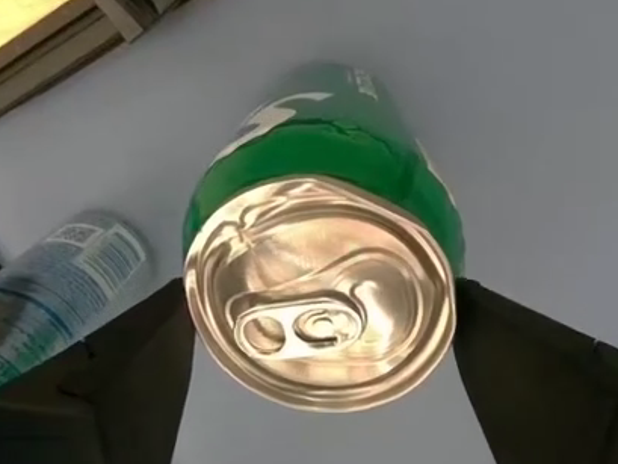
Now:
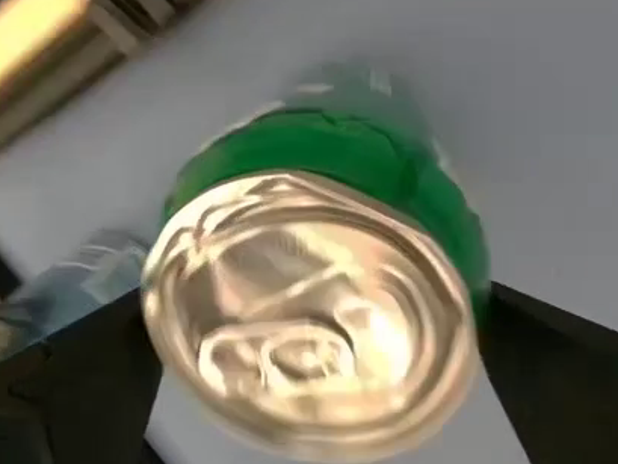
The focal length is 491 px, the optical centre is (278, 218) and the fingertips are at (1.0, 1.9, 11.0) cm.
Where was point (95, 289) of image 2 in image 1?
[84, 265]
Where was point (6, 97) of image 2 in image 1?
out of view
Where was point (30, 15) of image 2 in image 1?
out of view
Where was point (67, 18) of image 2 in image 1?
out of view
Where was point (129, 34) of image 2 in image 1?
[132, 19]
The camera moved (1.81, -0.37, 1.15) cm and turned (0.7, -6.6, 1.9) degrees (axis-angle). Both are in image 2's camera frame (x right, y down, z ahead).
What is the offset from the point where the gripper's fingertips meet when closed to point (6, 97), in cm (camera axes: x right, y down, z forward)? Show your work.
In image 1: out of view, so can't triangulate
Depth by eye ≈ 19.8 cm
Right of the camera = (x − centre x) × depth ÷ focal length = (6 − 278) × 19.8 ÷ 491 = -11.0 cm
Down from the camera = (y − centre y) × depth ÷ focal length = (97 − 218) × 19.8 ÷ 491 = -4.9 cm
Offset = (right, down, depth) − fingertips = (-11.0, -4.9, 19.8) − (1.0, 1.9, 11.0) = (-12.0, -6.8, 8.8) cm
Would the fingertips close on that exact spot? no
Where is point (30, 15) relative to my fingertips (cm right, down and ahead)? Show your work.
In image 1: out of view, so can't triangulate
Depth by eye ≈ 18.7 cm
Right of the camera = (x − centre x) × depth ÷ focal length = (30 − 278) × 18.7 ÷ 491 = -9.4 cm
Down from the camera = (y − centre y) × depth ÷ focal length = (15 − 218) × 18.7 ÷ 491 = -7.7 cm
Offset = (right, down, depth) − fingertips = (-9.4, -7.7, 18.7) − (1.0, 1.9, 11.0) = (-10.4, -9.6, 7.7) cm
Would the fingertips close on that exact spot? no
